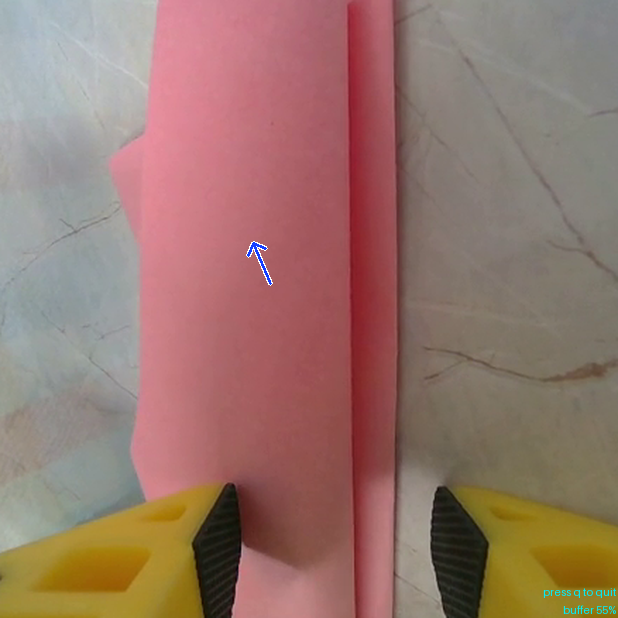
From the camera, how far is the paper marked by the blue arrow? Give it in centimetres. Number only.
8.8
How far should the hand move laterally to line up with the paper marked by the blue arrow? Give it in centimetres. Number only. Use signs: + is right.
-1.4
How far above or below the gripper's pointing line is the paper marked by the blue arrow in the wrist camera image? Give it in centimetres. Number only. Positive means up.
4.2
